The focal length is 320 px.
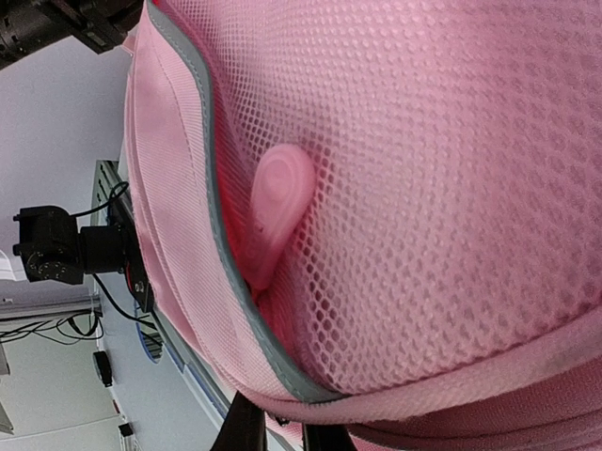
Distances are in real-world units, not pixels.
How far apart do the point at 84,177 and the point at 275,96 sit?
0.55 meters

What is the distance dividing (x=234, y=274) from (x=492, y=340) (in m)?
0.06

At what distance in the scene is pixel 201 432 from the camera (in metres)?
0.29

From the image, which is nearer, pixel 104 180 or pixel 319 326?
pixel 319 326

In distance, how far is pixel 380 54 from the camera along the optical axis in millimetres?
63

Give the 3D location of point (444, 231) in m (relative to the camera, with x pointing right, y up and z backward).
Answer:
(0.028, -0.001, -0.057)

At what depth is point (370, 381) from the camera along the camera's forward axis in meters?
0.06

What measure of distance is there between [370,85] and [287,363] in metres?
0.07

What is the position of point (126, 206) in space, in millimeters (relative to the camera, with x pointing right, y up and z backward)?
(-232, 28, -407)

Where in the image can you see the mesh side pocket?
(442, 188)

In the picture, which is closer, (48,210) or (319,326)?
(319,326)

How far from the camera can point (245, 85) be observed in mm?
89

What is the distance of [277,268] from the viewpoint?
3.14 inches

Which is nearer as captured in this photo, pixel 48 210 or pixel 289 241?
pixel 289 241

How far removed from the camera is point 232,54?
92 millimetres

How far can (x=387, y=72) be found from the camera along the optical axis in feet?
0.21

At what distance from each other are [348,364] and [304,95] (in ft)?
0.21

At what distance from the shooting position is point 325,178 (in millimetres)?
72
